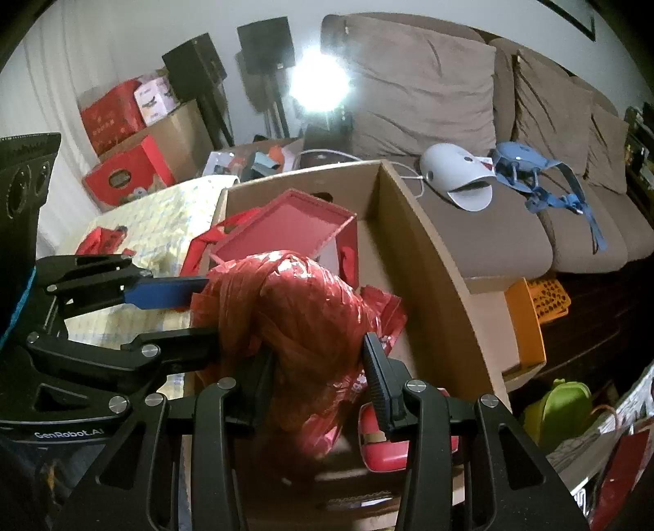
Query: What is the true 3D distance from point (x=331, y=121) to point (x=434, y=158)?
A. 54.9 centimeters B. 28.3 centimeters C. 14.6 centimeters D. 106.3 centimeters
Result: B
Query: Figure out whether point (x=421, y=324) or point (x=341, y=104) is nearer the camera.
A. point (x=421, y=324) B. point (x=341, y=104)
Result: A
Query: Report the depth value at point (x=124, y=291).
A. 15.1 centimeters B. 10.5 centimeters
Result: B
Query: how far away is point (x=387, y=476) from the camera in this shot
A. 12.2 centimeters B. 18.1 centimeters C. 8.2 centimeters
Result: B
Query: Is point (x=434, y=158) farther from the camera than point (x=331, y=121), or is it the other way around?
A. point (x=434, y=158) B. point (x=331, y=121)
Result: A
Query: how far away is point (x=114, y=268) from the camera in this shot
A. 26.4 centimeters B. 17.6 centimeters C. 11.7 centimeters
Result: C
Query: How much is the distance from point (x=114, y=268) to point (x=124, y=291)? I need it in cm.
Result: 2.8 centimeters
